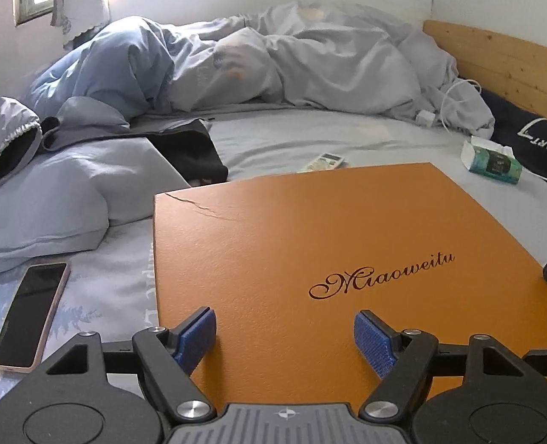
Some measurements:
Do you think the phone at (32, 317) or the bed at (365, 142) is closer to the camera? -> the phone
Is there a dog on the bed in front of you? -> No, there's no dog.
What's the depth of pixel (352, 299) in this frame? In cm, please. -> 16.2 cm
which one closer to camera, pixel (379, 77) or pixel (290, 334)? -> pixel (290, 334)
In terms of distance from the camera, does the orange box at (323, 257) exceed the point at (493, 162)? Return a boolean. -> false
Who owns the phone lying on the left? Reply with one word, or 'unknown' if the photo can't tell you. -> Unknown
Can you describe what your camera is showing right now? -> A flat orange-brown item with script lettering lies on a bed in front of my gripper, with rumpled grey bedding behind it and a phone to the left.
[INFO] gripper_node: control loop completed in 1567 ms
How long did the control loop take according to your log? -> The control loop took 1567 ms.
